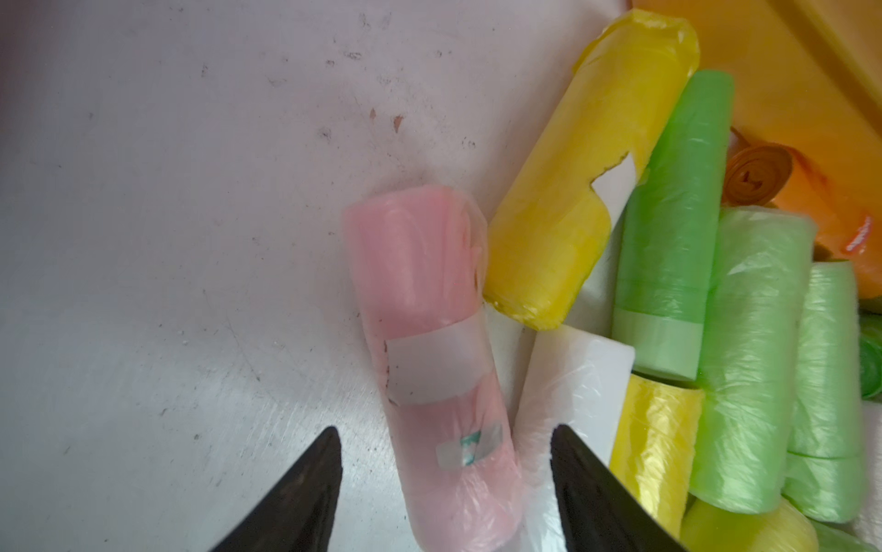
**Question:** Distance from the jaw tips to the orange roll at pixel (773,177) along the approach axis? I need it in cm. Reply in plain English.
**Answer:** The forward distance from the fingertips along the gripper's axis to the orange roll at pixel (773,177) is 11.6 centimetres.

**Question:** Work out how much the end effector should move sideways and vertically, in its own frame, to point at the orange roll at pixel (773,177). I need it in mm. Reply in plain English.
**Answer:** To center the orange roll at pixel (773,177) on the tool axis, the gripper moves 188 millimetres to the right and 54 millimetres up.

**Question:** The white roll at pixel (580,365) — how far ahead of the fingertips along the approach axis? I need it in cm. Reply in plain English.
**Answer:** In the gripper's forward direction, the gap from the tips to the white roll at pixel (580,365) measures 4.4 centimetres.

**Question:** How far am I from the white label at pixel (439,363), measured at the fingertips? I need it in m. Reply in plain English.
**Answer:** Measured from the fingertips, the white label at pixel (439,363) is 0.025 metres away.

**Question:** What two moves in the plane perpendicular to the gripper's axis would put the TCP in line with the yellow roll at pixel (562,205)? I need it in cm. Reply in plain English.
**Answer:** The sideways and vertical offset from the gripper's axis to the yellow roll at pixel (562,205) is 5.0 centimetres to the right and 5.3 centimetres up.

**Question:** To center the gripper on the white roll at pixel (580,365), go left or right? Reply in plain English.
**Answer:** Relative to the gripper, the white roll at pixel (580,365) is on the right.

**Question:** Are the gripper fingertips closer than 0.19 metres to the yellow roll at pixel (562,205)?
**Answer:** Yes.

